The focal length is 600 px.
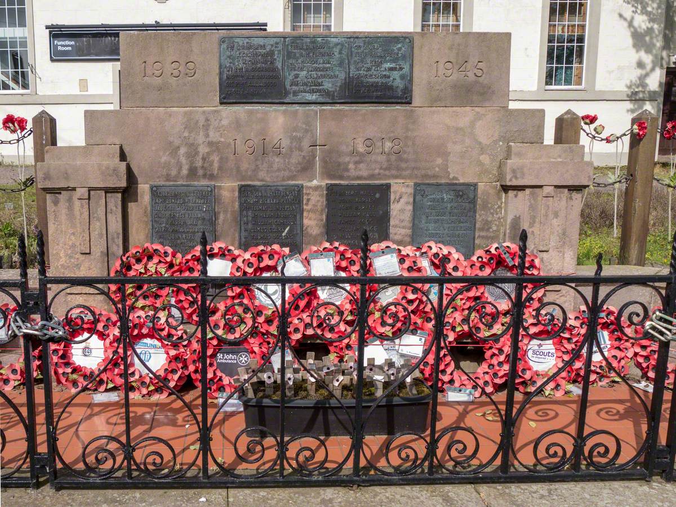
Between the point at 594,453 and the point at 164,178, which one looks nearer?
the point at 594,453

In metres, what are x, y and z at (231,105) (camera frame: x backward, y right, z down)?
(-5.60, -0.99, -1.37)

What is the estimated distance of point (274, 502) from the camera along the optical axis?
3189mm

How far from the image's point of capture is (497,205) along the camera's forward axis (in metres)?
5.70

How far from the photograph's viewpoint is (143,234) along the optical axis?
5.62 meters

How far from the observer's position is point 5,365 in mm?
5230

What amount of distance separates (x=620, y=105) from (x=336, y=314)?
17.1 m

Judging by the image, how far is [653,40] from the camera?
1842 cm

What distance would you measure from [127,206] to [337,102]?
7.11 ft

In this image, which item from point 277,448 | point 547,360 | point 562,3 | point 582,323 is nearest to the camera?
point 277,448

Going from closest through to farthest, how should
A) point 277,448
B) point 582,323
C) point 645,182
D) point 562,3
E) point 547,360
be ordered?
point 277,448 → point 582,323 → point 547,360 → point 645,182 → point 562,3

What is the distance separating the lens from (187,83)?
5.54 m

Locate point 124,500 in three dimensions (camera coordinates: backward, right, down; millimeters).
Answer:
(-3172, -1126, 1301)

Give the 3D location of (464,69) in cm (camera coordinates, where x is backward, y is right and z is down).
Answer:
(-567, 119, -173)

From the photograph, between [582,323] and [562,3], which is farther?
[562,3]

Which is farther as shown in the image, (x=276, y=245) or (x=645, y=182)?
(x=645, y=182)

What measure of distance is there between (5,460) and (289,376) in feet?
5.95

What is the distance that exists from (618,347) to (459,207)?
1.84 m

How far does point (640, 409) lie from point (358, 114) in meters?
3.43

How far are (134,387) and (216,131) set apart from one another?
2373mm

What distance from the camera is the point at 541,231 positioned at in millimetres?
5566

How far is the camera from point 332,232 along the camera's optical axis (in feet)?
18.7

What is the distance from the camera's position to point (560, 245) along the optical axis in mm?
5582
